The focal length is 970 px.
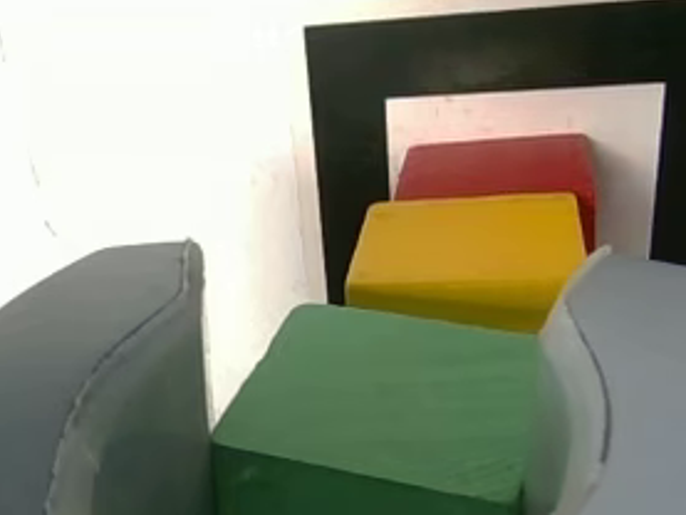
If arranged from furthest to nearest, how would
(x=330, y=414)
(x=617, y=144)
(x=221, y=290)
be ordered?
(x=221, y=290) → (x=617, y=144) → (x=330, y=414)

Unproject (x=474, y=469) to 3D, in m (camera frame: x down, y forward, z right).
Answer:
(0.025, 0.115, 0.015)

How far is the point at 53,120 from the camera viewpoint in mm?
251

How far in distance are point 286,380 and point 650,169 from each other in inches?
5.39

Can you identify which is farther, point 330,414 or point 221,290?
point 221,290

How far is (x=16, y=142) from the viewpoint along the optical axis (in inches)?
10.06

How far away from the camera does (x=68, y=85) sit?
247 mm

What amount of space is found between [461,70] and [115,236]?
10.2 centimetres

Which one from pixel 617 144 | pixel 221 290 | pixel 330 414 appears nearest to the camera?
pixel 330 414

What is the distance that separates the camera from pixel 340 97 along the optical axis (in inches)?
9.41

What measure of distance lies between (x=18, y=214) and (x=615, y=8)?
160 millimetres

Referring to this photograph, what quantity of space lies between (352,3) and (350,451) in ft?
0.453

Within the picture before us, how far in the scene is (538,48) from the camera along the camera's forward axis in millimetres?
229

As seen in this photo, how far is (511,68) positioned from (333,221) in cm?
5.7

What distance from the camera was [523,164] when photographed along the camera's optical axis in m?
0.220

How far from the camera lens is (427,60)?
233mm

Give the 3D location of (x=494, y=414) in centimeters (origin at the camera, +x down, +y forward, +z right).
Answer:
(2.0, 12.3, 1.9)

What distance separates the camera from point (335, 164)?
24.7cm

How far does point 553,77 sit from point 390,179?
44 millimetres

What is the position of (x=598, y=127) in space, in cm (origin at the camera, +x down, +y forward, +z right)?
(-2.9, 23.4, 5.7)

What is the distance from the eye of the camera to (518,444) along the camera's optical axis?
0.386ft

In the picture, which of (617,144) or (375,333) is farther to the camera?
(617,144)
